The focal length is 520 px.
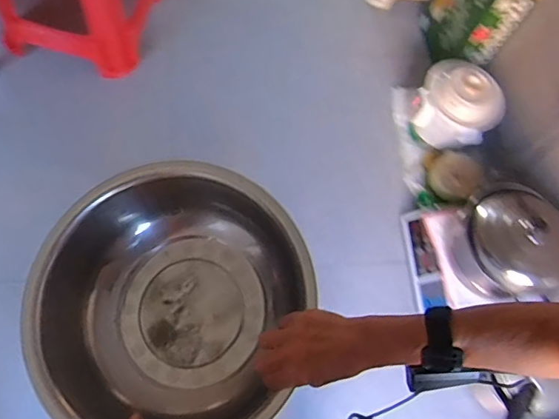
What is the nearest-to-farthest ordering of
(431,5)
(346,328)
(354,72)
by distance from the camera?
(346,328), (431,5), (354,72)

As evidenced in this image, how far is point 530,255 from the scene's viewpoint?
1.204 metres

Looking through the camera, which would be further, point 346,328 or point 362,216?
point 362,216

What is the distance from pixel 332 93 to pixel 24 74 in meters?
1.053

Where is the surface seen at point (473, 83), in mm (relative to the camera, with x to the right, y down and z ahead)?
(550, -358, 1458)

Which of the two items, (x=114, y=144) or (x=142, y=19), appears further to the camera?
(x=114, y=144)

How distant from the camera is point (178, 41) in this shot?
6.736ft

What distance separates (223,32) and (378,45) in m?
0.627

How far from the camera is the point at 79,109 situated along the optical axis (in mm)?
1862

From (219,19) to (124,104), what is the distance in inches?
20.60

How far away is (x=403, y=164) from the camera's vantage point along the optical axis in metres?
1.563

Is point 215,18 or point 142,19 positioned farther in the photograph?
point 215,18

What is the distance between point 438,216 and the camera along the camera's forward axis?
55.81 inches

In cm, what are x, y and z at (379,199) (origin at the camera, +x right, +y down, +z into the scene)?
(30.2, -3.0, 155.9)

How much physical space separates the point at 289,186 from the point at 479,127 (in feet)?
2.019

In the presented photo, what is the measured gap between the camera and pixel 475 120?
1.435 m

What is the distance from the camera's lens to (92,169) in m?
1.908

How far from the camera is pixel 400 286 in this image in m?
1.453

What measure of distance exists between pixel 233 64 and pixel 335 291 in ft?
3.306

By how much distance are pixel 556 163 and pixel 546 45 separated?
1.099 ft

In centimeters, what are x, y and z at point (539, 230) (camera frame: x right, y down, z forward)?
(61.1, 5.0, 120.4)

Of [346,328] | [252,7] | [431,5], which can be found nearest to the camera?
[346,328]

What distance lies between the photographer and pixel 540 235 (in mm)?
1196
